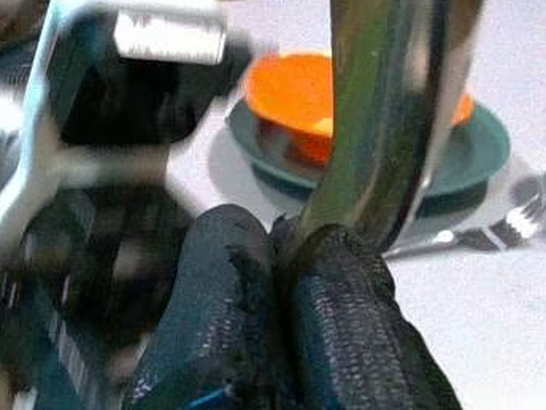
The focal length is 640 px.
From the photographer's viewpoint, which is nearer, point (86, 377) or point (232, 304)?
point (232, 304)

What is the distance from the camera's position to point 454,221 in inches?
18.80

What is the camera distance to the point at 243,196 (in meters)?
0.49

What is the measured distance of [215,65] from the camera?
160mm

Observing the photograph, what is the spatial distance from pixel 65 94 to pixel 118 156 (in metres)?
0.03

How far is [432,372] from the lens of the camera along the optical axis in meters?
0.07

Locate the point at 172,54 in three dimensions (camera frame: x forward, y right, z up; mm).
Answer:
(150, -24, 36)

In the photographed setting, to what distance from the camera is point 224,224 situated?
0.08 meters

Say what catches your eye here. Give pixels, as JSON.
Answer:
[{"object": "spoon", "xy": [405, 3]}]

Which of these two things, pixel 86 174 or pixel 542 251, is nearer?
pixel 86 174

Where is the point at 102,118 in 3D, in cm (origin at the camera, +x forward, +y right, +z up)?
(16.1, -4.4, 2.2)

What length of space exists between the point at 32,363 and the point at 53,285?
20 millimetres

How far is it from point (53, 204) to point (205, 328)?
125 millimetres

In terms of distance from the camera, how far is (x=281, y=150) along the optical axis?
20.73 inches

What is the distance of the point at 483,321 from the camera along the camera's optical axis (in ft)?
1.30

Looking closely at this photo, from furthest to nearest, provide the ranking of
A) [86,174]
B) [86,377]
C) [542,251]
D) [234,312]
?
[542,251] → [86,174] → [86,377] → [234,312]

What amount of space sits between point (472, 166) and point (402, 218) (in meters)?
0.45

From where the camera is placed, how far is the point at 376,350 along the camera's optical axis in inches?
2.59
